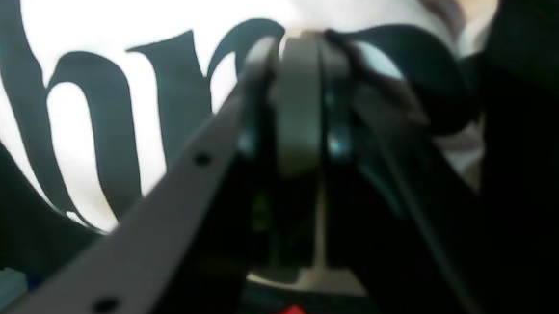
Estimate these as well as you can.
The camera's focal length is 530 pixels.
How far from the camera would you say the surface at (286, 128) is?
~9.2 cm.
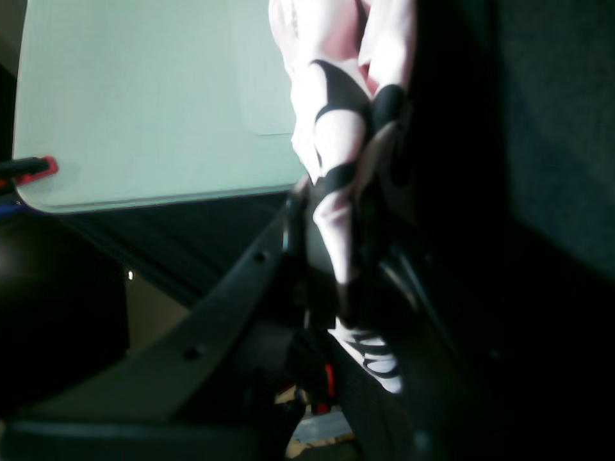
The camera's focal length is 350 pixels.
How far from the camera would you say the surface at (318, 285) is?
~9.3 cm.
